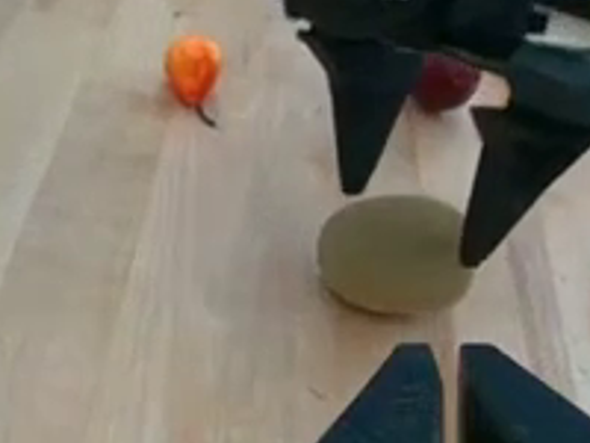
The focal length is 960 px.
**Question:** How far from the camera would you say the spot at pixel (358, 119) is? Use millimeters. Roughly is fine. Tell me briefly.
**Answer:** From where the picture was taken, the spot at pixel (358, 119) is about 446 millimeters away.

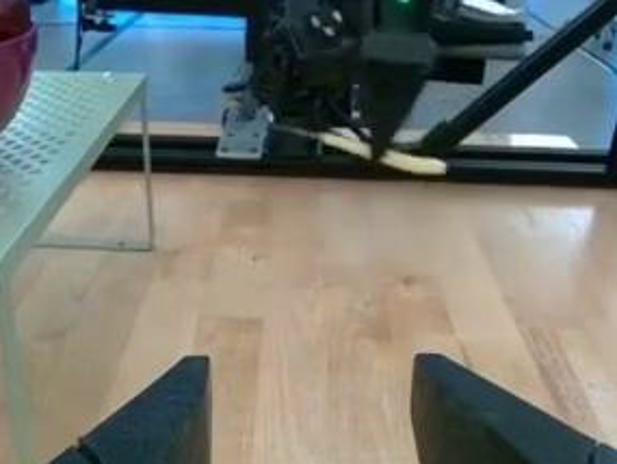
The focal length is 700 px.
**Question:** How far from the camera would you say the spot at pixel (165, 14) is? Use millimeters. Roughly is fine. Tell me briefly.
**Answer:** From where the picture was taken, the spot at pixel (165, 14) is about 1202 millimeters away.

